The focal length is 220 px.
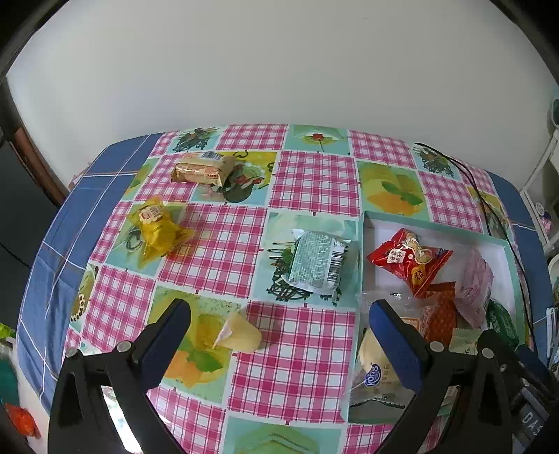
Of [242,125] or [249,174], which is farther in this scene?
[242,125]

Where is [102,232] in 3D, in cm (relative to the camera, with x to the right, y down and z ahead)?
(-31.3, -1.4, 28.6)

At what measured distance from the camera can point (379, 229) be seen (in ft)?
0.828

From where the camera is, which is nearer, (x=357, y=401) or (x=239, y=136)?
(x=357, y=401)

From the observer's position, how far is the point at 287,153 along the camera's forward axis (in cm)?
33.5

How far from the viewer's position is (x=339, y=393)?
0.540 feet

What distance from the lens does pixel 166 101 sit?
37.4 centimetres

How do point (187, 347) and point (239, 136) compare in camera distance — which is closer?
point (187, 347)

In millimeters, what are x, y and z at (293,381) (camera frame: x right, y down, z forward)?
(15, 137, 176)

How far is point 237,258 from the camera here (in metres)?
0.249

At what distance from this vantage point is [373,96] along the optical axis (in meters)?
0.306

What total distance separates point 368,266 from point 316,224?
3.28 inches

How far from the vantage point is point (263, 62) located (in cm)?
29.2

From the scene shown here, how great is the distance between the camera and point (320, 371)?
0.179 metres

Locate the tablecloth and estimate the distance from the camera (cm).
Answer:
(307, 181), 29.9 cm

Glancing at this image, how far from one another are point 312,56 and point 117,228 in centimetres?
44.7

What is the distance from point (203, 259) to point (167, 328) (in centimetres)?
17.7

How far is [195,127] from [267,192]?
287 mm
